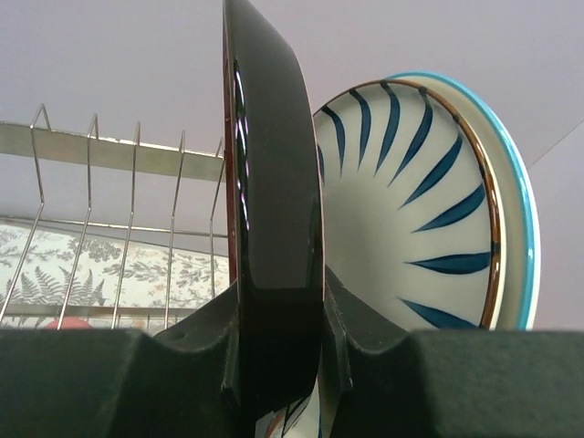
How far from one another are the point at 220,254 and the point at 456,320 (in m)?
0.571

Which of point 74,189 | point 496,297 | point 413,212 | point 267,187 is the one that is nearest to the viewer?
point 267,187

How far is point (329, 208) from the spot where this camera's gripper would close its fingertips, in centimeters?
8.5

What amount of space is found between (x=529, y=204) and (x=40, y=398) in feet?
0.450

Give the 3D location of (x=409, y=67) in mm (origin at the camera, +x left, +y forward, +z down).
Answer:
(-140, 426, -186)

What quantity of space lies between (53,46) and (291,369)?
46.6 cm

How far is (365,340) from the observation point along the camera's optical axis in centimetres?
7.0

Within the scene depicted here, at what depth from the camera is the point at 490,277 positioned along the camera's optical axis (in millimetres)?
119

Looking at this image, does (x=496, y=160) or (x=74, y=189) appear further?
(x=74, y=189)

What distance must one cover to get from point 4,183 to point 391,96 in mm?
593

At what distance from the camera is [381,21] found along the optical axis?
387 millimetres

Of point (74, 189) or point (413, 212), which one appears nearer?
point (413, 212)

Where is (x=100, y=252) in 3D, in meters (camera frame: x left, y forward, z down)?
(0.320, 0.594, 0.049)

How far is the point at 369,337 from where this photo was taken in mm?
72

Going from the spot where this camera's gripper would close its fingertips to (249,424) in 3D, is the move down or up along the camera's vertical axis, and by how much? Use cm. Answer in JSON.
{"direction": "down", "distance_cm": 3.3}

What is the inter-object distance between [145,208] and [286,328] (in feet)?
1.845

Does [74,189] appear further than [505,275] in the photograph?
Yes

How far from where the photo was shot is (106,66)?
41.3 cm

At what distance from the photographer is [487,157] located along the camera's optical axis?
0.132 m

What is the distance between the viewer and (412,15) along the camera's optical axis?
15.07 inches

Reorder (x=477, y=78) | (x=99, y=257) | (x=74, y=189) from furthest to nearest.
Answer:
1. (x=99, y=257)
2. (x=74, y=189)
3. (x=477, y=78)

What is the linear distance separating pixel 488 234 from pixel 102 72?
45.3 centimetres

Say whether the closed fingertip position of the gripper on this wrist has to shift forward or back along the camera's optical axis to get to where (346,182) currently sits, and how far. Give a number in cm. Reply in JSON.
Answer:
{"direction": "forward", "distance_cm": 6.6}

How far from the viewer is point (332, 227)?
21.9 cm

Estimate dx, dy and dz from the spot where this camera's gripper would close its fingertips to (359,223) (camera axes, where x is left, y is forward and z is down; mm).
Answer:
(-38, 50, -19)

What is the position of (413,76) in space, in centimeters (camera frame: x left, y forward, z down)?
(-6.0, 17.7, -7.3)

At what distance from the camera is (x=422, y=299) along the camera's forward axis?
0.151 metres
